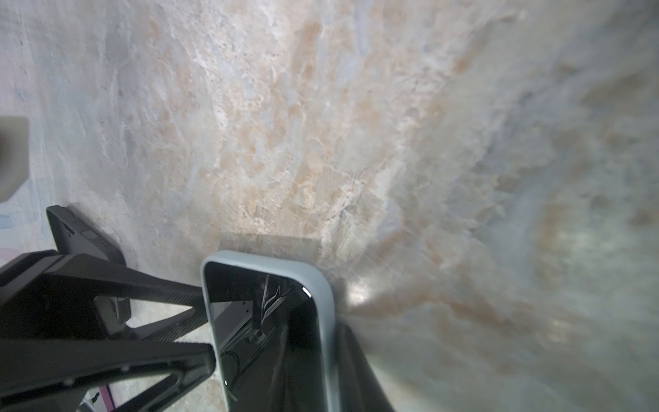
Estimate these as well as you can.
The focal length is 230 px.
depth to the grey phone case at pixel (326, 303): 0.089 metres
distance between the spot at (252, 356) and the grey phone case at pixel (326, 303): 0.053 metres
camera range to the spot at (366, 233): 0.084 metres
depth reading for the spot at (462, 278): 0.070 metres
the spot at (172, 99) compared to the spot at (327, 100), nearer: the spot at (327, 100)
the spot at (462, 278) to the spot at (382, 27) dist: 0.075 metres
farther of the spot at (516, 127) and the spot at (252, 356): the spot at (252, 356)
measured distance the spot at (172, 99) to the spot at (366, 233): 0.122 metres
